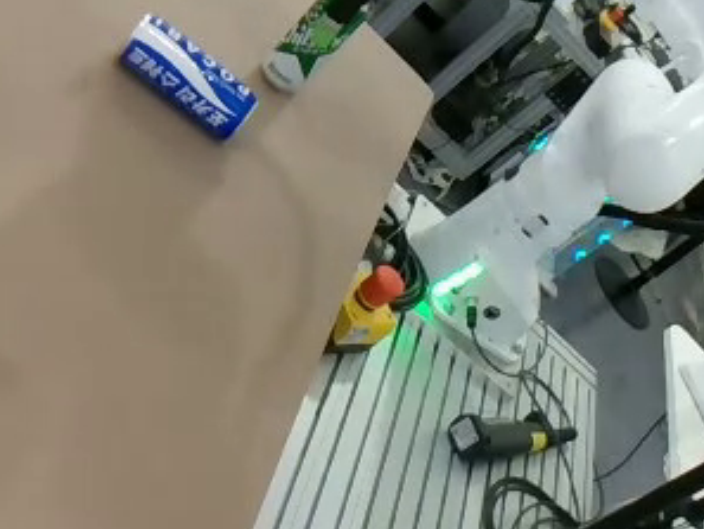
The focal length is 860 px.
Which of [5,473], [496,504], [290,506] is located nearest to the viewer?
[5,473]

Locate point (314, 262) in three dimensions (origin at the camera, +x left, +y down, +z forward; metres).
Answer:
(0.039, -0.003, 0.872)

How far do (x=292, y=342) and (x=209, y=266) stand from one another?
0.103 m

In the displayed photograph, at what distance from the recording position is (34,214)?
62.1 centimetres

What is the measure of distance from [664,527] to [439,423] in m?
0.298

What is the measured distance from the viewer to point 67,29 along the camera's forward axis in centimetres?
76.1

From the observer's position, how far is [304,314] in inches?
31.98

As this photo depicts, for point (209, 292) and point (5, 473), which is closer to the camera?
point (5, 473)

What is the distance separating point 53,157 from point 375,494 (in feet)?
1.384

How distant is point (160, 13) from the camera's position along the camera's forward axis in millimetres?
889

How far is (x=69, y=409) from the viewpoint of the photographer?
0.556 metres

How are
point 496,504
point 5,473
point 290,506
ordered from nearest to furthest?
point 5,473, point 290,506, point 496,504

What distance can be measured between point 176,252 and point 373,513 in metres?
0.299

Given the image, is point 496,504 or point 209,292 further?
point 496,504

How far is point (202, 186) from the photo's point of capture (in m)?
0.800

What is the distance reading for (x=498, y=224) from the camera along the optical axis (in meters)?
1.000

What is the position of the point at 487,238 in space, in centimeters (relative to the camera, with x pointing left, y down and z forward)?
(-15.7, -3.2, 100.2)

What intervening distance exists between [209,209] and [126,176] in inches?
3.67

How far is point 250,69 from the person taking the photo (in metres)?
0.976

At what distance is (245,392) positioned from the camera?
0.696 m

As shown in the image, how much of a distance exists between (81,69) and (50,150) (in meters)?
0.117

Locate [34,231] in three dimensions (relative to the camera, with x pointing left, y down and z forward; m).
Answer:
(0.236, -0.029, 0.612)
